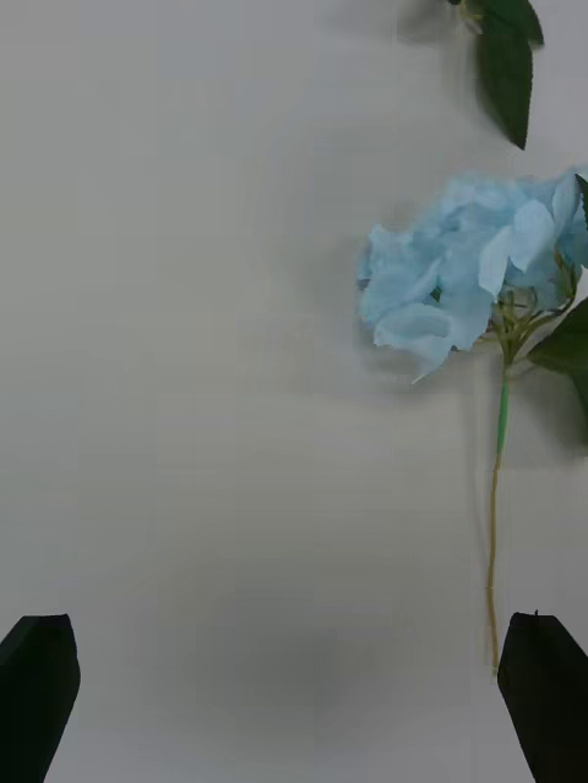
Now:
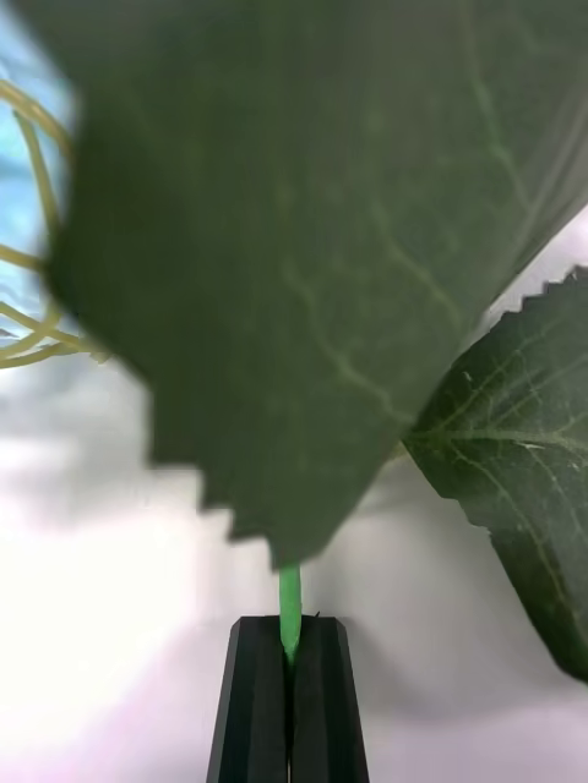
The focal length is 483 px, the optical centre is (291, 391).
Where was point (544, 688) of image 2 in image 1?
[542, 465]
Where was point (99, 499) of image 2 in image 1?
[407, 391]
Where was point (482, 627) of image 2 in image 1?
[525, 443]
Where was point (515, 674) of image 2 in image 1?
[534, 460]
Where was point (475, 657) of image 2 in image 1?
[522, 454]
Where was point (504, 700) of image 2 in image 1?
[529, 469]
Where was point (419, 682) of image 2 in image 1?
[504, 462]
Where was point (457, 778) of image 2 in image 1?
[513, 495]
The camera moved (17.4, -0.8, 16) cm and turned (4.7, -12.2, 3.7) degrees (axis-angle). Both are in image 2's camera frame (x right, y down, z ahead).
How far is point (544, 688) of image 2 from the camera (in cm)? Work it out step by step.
Match in image 1: (542, 465)
Lens distortion: small
With the camera's turn undone = (542, 465) rotated by (-4.7, 12.2, -3.7) degrees = (704, 498)
Shift in y = 498 − 688 = -190 px
Pixels from centre = 498 − 391 = 107 px
Depth = (focal length × move down − pixels from centre × move ahead) / shift = (483 × (-0.8) − 107 × 16) / (-190) = (-386.4 − 1712) / (-190) = -2098.4 / (-190) = 11.0 cm
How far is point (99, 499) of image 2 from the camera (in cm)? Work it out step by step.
Match in image 1: (407, 391)
Lens distortion: small
With the camera's turn undone = (407, 391) rotated by (-4.7, 12.2, -3.7) degrees = (525, 421)
Shift in x = 525 − 99 = 426 px
Pixels from centre = 525 − 291 = 234 px
Depth = (focal length × move right − pixels from centre × move ahead) / shift = (483 × 17.4 − 234 × 16) / 426 = (8404.2 − 3744) / 426 = 4660.2 / 426 = 10.9 cm
